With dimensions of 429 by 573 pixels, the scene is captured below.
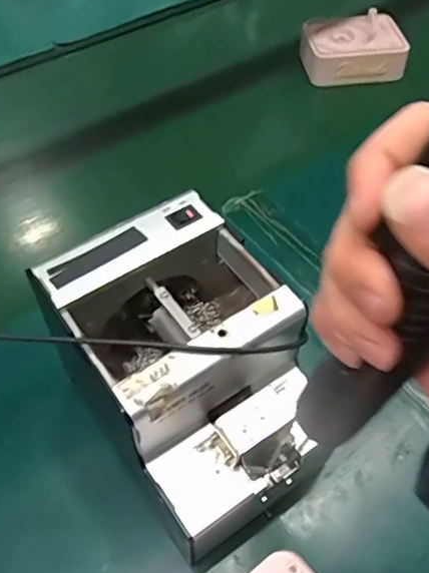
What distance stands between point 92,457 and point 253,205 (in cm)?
30.1

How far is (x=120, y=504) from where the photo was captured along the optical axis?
1.332 ft

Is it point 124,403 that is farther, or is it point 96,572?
point 96,572

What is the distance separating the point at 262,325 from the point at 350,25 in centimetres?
59.8

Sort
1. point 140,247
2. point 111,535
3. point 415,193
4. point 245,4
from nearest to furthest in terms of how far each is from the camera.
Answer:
point 415,193, point 140,247, point 111,535, point 245,4

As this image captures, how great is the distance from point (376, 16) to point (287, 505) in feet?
2.154

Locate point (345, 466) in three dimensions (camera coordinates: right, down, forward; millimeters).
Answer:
(99, 137, 417)

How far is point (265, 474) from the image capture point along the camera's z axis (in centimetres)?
34.2

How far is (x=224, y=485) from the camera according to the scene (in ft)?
1.098

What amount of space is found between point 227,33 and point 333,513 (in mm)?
975

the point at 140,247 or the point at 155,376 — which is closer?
the point at 155,376

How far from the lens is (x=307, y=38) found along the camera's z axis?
0.753m

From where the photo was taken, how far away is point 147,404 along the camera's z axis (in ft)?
0.962

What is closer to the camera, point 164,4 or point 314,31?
point 314,31

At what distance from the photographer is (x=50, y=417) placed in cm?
45.2

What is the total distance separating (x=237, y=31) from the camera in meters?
1.115

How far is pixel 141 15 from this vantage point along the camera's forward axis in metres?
0.938

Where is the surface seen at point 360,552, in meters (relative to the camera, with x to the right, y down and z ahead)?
(0.106, 0.193, 0.393)

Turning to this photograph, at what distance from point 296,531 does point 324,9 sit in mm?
1042

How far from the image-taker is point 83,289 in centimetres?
33.8

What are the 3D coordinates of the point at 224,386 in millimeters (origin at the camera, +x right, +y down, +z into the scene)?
(6, 66, 363)

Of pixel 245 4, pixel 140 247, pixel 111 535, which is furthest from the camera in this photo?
pixel 245 4

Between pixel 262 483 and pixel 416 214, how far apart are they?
0.245 meters
